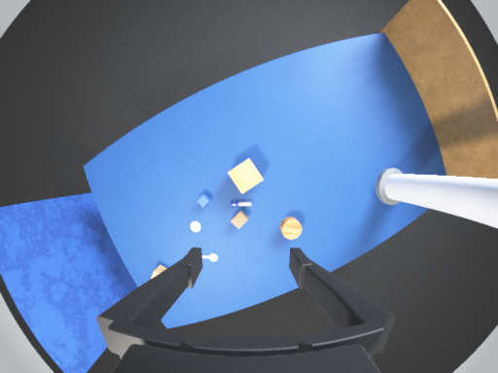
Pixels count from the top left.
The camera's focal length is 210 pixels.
Q: What offset, measured in the gripper's frame, separates the fingertips from the battery (mm)? Roughly is fine. Use signs: + is right and down and forward.
A: (-11, -4, 296)
Q: Is the coin left or right of the gripper, and by how much (mm)? Roughly is fine. Use signs: + is right.
A: -113
Q: How far should the end effector advance along its axis to be level with the cylinder (mm)? Roughly is fine.
A: 275
